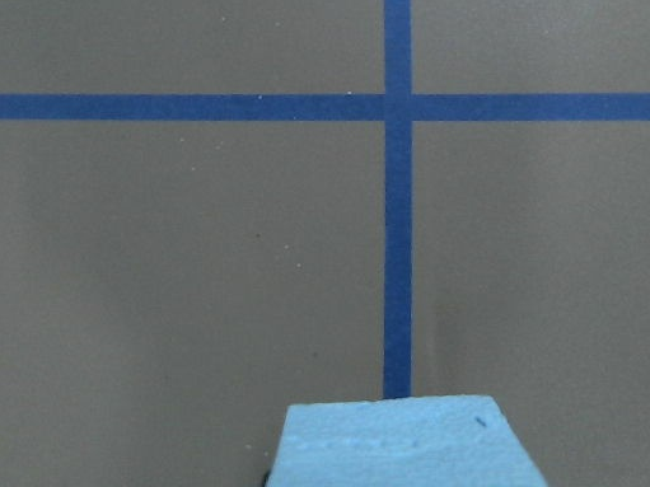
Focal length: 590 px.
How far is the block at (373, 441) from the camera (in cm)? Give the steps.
Actual size: about 5.7 cm
Opposite edges: (280, 441), (518, 441)
Apparent size = 518 - 280 = 238 px
Depth = focal length * actual size / apparent size = 590 * 5.7 / 238 = 14.1 cm
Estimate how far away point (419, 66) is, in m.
0.217
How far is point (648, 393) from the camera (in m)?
0.204
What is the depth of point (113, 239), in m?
0.221
